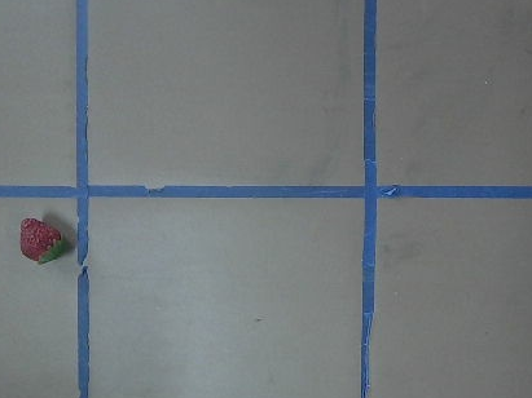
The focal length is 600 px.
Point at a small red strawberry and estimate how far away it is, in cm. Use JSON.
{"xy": [43, 242], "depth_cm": 48.7}
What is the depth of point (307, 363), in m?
0.509
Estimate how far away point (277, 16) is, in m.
0.497
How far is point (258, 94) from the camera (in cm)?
50.1
